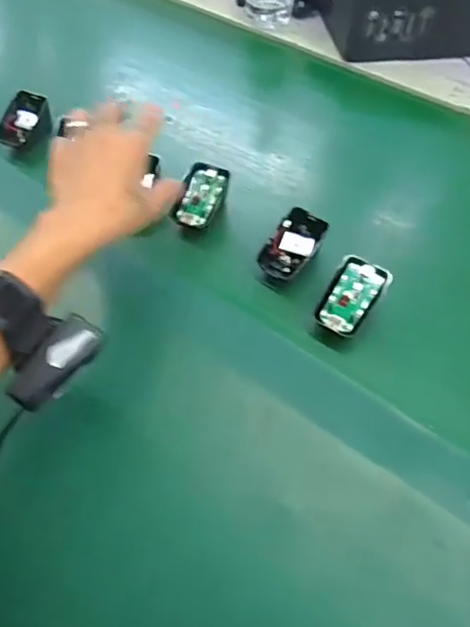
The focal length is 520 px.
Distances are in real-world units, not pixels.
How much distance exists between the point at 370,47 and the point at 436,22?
3.19 inches

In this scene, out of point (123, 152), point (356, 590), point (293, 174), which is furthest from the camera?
point (293, 174)

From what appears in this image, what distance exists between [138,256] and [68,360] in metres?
0.202

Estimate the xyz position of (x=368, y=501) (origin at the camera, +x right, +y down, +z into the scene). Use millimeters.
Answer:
(97, 138, 382)

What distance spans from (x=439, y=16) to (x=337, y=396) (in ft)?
1.739

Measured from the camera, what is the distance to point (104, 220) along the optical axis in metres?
0.389

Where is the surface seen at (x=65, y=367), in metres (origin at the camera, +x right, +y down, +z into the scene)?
(-0.114, 0.036, 0.345)

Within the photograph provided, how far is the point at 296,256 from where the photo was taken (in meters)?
0.496

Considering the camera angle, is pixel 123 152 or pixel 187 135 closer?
pixel 123 152

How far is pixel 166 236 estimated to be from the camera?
21.32 inches

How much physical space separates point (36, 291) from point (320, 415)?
22.9 cm

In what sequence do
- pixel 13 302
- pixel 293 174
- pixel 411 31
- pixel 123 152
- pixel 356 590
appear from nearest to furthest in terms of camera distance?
pixel 13 302 < pixel 356 590 < pixel 123 152 < pixel 293 174 < pixel 411 31

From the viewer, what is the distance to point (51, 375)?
1.125 feet

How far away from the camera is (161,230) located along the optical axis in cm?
54.4

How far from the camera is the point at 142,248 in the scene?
1.741 feet

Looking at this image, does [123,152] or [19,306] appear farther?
[123,152]

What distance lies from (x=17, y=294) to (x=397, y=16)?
591 mm

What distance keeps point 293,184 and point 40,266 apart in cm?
30.1

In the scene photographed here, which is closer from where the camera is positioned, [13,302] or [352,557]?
[13,302]

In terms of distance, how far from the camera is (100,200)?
15.44 inches

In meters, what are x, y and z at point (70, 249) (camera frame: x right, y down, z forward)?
(-0.117, -0.045, 0.369)

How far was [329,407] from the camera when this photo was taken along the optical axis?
408mm

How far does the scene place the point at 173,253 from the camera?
53.8 cm
